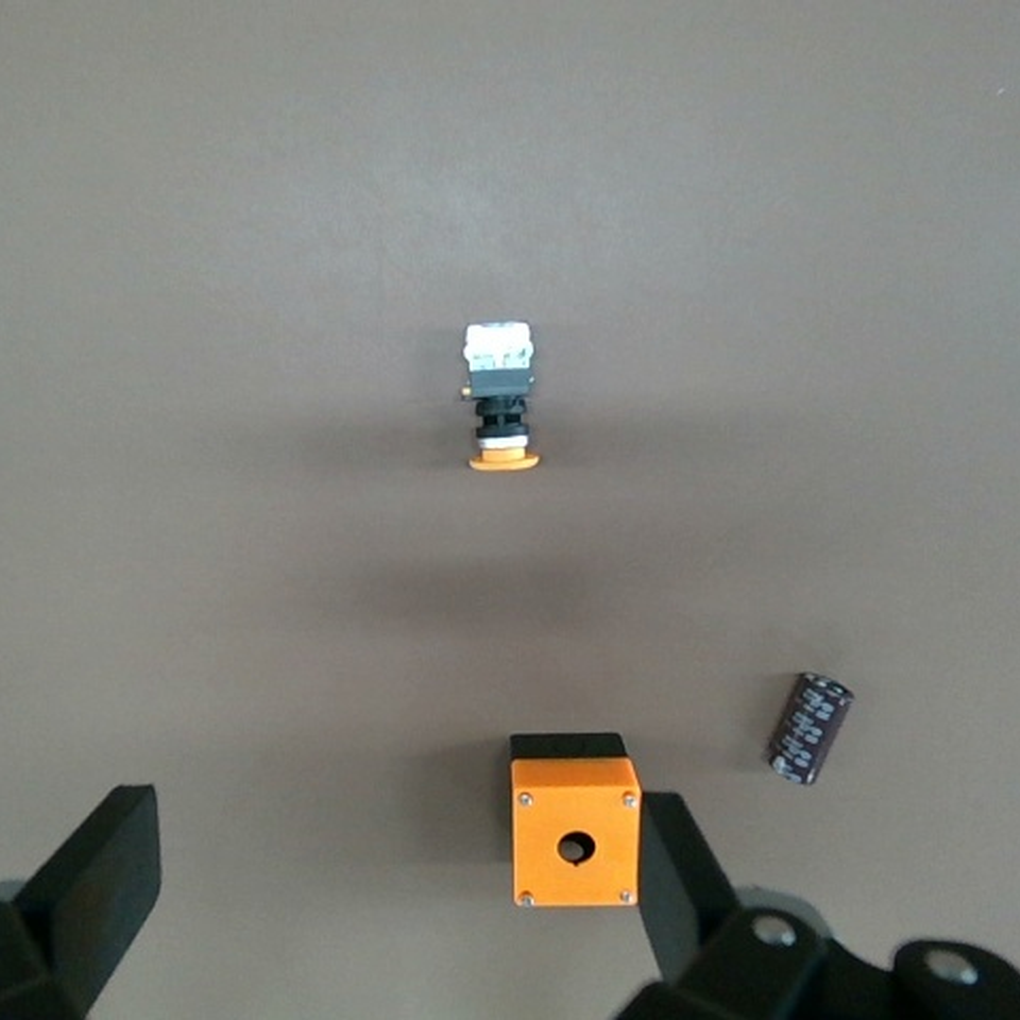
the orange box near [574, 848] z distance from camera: 47.9 centimeters
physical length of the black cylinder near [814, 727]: 6.6 centimeters
